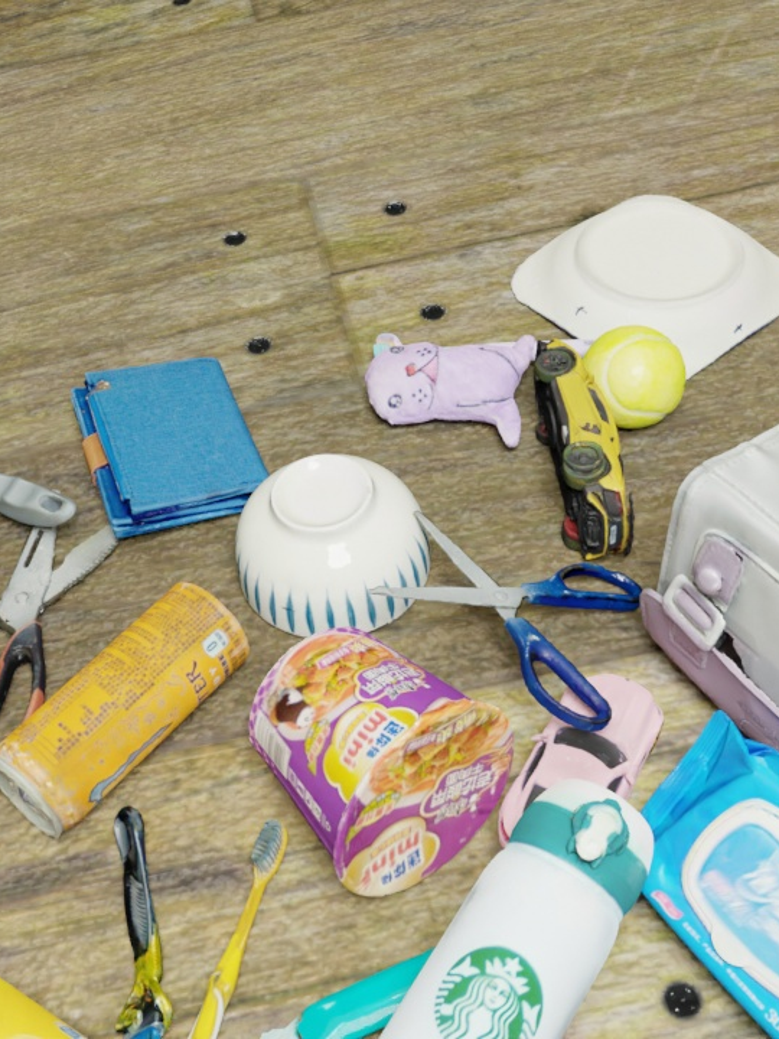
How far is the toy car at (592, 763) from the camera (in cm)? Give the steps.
Endpoints: (600, 674), (505, 843)
Actual span ~ 9.9 cm
Span in the image = sqrt((600 - 505)**2 + (843 - 674)**2) = 194 px
Focal length ~ 1320 px
Depth = focal length * actual span / span in the image = 1320 * 9.9 / 194 = 67.4 cm
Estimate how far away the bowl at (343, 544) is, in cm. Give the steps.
Endpoints: (234, 544), (429, 544)
Actual span ~ 11.3 cm
Span in the image = 429 - 234 = 195 px
Depth = focal length * actual span / span in the image = 1320 * 11.3 / 195 = 76.5 cm
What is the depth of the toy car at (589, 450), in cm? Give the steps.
Endpoints: (559, 340), (602, 558)
Actual span ~ 13.3 cm
Span in the image = sqrt((602 - 559)**2 + (558 - 340)**2) = 222 px
Depth = focal length * actual span / span in the image = 1320 * 13.3 / 222 = 79.1 cm
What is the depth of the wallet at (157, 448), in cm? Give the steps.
Endpoints: (86, 460), (247, 424)
Actual span ~ 10.5 cm
Span in the image = sqrt((247 - 86)**2 + (460 - 424)**2) = 165 px
Depth = focal length * actual span / span in the image = 1320 * 10.5 / 165 = 84.0 cm
